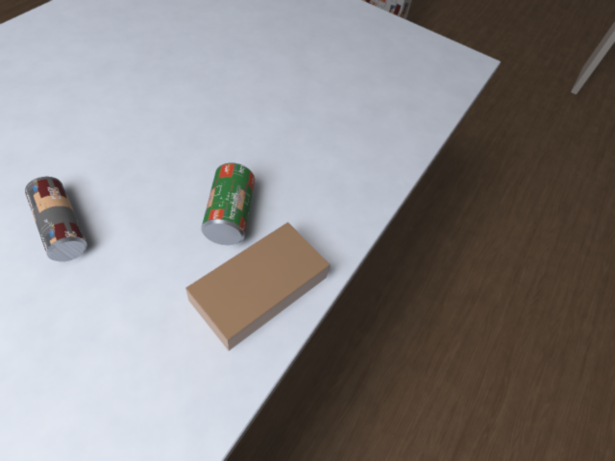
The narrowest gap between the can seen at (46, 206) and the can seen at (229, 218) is 16.5 centimeters.
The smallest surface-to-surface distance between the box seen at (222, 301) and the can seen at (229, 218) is 2.5 centimeters.
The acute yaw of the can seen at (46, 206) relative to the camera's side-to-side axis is 59 deg.
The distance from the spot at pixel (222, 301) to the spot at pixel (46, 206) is 29.7 centimeters.
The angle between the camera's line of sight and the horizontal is 55 deg.
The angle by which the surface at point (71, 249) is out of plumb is 0 deg.
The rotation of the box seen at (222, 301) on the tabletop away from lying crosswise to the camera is 42 deg.
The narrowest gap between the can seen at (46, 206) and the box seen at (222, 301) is 17.0 centimeters.
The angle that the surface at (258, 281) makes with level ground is 0 deg.
